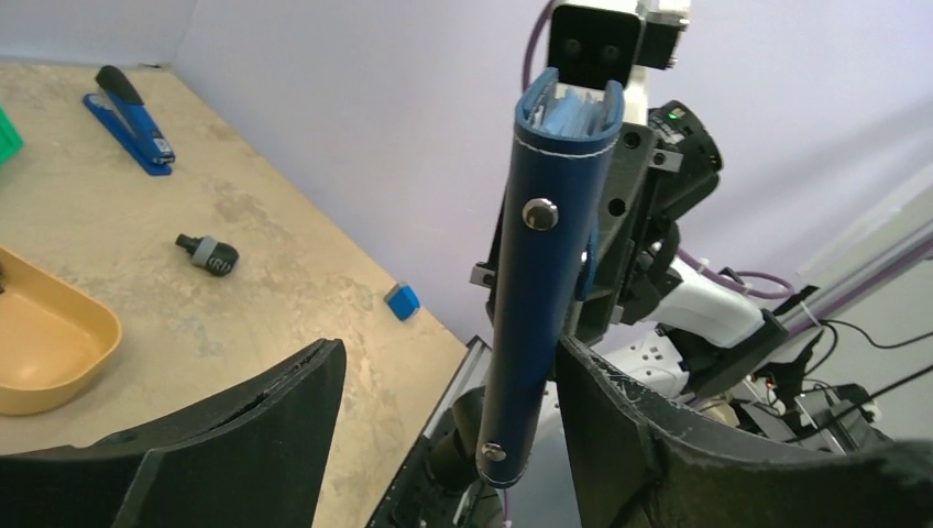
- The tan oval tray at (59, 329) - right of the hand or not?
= no
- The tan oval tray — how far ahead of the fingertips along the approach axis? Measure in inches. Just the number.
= 6.2
